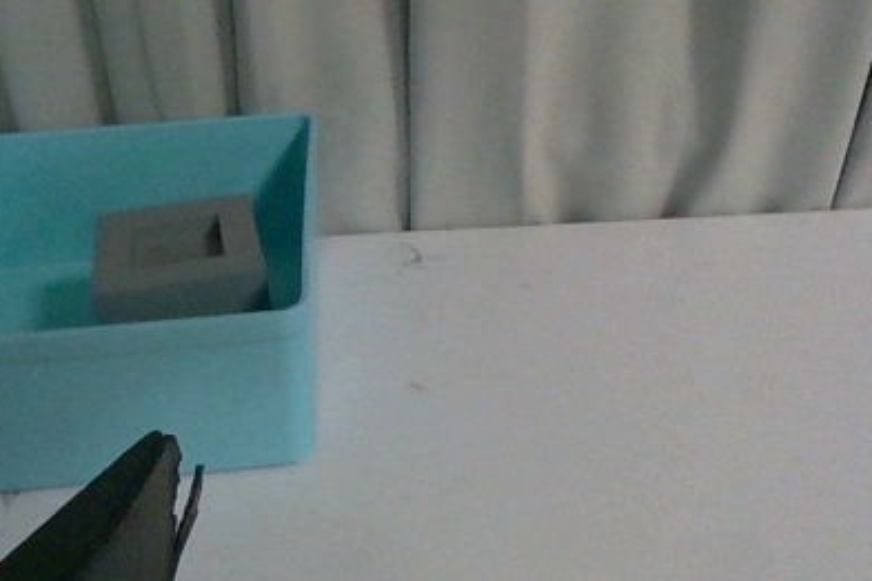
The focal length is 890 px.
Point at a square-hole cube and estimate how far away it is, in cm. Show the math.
Pixel: (169, 262)
Endpoints: (94, 269), (261, 251)
Size in the image = sqrt((261 - 94)^2 + (269 - 251)^2) = 168 px
Real size ≈ 8.7 cm
Depth = focal length * real size / size in the image = 890 * 8.7 / 168 = 46.1 cm
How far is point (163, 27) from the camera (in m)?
0.551
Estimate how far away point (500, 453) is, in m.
0.460
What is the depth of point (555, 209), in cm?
66.0
